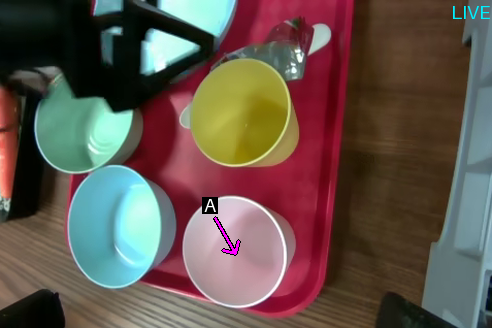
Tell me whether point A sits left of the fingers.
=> No
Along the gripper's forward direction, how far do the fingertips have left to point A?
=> About 175 mm.
